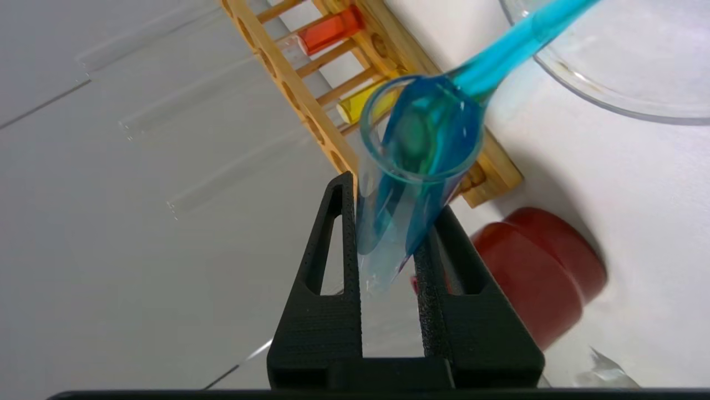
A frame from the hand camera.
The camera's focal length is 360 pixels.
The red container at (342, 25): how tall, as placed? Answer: Approximately 59 millimetres
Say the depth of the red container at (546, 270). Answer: Approximately 197 millimetres
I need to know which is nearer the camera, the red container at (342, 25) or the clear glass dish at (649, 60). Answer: The clear glass dish
